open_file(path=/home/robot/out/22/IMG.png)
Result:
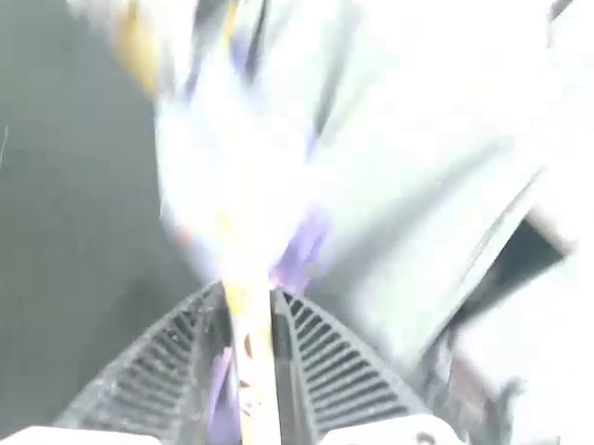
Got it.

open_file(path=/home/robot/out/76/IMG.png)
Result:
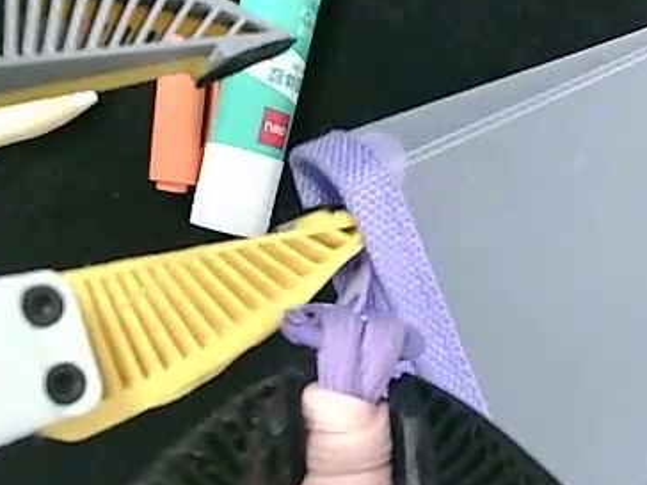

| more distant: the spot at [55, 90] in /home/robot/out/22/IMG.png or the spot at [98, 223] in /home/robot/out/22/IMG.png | The spot at [55, 90] in /home/robot/out/22/IMG.png |
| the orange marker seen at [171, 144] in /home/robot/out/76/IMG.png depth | 21 cm |
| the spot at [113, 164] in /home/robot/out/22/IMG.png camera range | 50 cm |
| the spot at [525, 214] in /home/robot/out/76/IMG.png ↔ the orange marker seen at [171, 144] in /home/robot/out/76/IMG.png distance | 9 cm |
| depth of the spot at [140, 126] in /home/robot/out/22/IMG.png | 57 cm |
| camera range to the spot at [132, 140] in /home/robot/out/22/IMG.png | 55 cm |
